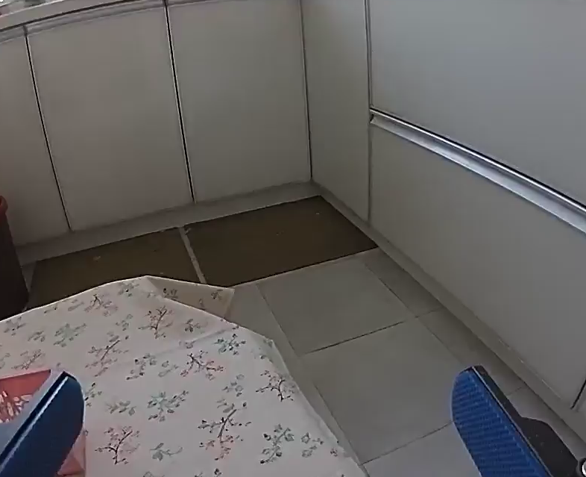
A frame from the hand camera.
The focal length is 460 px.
Estimate the camera's range to the spot at pixel column 521, row 360. Measure in centimetres. A rough figure will do. Use a full sentence.
Answer:
The spot at pixel column 521, row 360 appears at a camera distance of 74 centimeters.
Depth reading at the spot at pixel column 316, row 278? Measure in centimetres. A rough figure will do. Use a full sentence.
Answer:
From the viewpoint of this photo, the spot at pixel column 316, row 278 is 118 centimeters away.
More than 25 centimeters between the camera and the spot at pixel column 541, row 98? True or false?
Answer:
True.
For this image, determine the depth of the spot at pixel column 231, row 60. Measure in centimetres. A rough figure will do. Use a full sentence.
Answer:
The image puts the spot at pixel column 231, row 60 at a depth of 126 centimeters.
